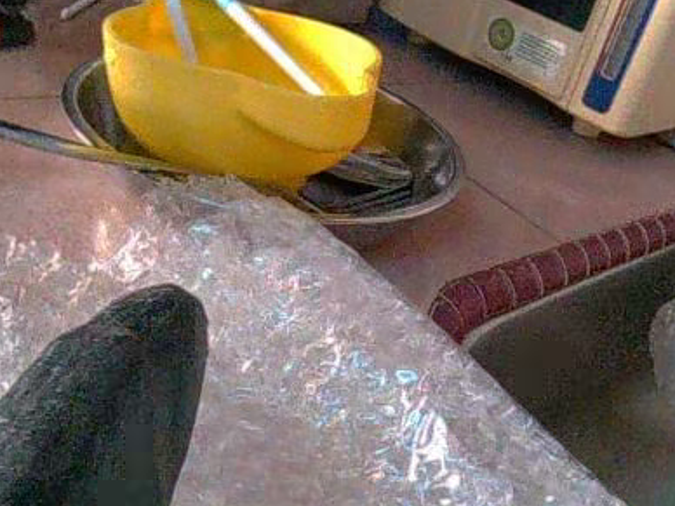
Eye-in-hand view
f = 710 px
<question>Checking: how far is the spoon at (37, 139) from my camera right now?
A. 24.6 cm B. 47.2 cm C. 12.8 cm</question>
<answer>A</answer>
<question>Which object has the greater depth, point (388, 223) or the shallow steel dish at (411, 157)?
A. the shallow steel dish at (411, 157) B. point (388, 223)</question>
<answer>A</answer>
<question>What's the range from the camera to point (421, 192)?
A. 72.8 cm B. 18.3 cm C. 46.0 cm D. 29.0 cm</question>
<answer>D</answer>
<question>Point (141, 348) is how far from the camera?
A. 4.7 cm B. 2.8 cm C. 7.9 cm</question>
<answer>C</answer>
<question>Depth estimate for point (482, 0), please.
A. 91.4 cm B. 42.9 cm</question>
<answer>B</answer>
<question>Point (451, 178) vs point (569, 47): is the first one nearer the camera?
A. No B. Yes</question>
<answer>B</answer>
